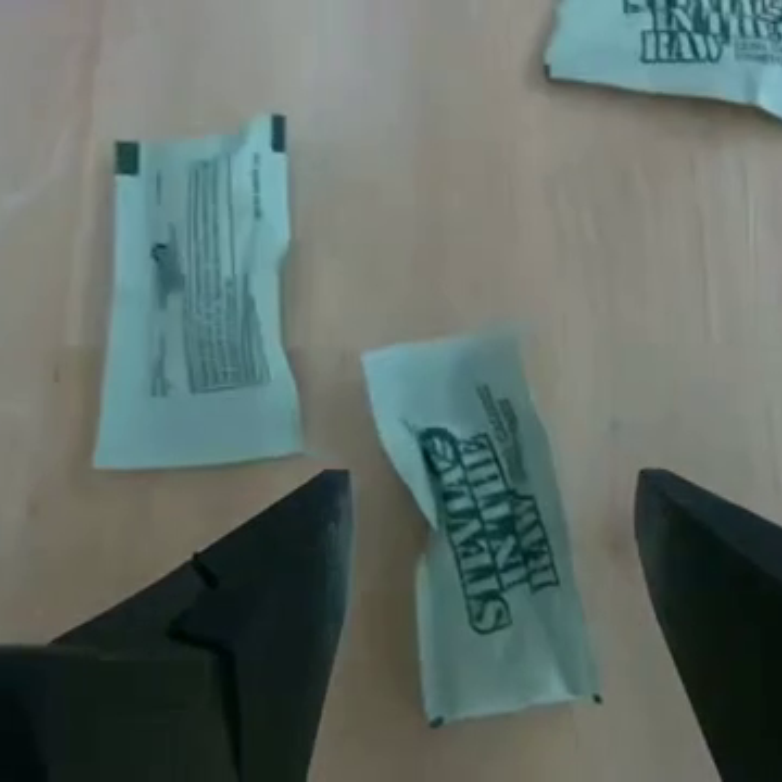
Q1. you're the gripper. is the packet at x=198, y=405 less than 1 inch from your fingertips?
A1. No.

